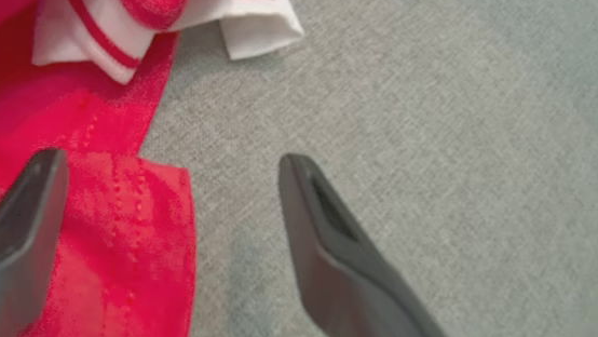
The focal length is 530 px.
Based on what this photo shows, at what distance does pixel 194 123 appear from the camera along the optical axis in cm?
13.4

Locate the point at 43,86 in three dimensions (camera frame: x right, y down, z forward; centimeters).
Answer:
(-5.7, -1.9, 11.0)

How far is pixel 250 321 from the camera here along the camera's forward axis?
0.410 ft

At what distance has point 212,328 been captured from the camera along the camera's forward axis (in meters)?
0.12

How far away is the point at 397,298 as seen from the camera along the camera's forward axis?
82mm

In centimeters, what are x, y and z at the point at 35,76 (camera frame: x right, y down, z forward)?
(-5.9, -2.1, 10.9)

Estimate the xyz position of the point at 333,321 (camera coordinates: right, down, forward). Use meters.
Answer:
(0.005, 0.024, 0.087)

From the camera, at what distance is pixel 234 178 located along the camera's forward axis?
0.445 feet

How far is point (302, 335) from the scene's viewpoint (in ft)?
0.43

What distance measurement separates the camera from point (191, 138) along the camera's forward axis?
0.13 metres

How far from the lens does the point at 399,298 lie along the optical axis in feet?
0.27

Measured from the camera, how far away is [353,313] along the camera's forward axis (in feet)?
0.27
